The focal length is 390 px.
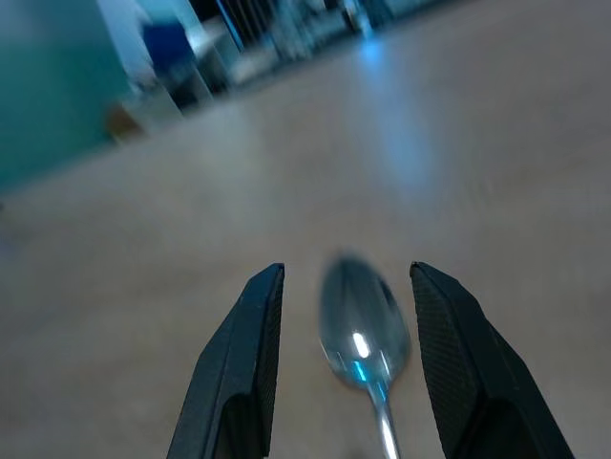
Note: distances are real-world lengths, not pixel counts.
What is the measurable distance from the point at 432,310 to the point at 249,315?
0.135ft

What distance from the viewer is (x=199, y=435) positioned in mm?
61

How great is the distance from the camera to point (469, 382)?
0.230 ft

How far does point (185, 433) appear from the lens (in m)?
0.062

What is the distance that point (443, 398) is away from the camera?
0.267ft

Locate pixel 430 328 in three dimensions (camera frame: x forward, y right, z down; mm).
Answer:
(91, 29, 24)

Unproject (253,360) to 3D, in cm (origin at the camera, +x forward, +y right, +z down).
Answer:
(7.1, -0.9, 2.4)

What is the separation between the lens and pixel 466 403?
0.232 ft

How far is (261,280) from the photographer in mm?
93

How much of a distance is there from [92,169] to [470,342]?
941mm

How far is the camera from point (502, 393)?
0.215 feet

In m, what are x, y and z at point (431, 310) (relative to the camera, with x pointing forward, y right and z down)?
(0.090, 0.029, 0.019)

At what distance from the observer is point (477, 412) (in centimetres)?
6.9

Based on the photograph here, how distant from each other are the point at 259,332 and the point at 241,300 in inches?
0.46

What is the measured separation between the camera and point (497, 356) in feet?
0.235

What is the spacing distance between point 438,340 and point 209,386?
0.159 ft
